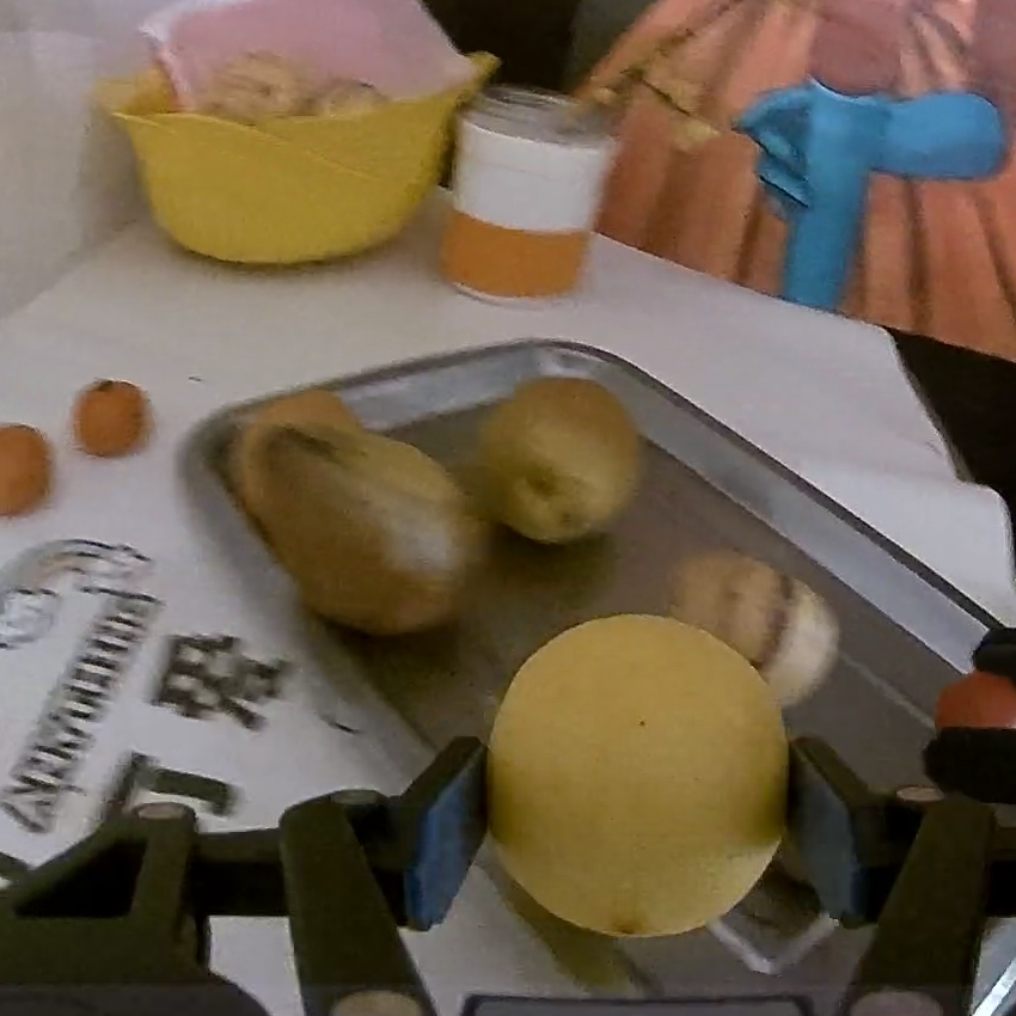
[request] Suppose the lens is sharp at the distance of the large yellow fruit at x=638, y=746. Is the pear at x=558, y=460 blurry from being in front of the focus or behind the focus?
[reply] behind the focus
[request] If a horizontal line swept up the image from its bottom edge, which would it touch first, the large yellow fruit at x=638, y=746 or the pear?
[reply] the large yellow fruit
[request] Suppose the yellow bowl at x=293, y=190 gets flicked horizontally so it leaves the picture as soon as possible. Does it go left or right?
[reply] left
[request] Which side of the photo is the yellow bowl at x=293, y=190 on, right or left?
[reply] left
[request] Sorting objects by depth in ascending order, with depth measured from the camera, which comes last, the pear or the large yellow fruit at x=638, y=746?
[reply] the pear
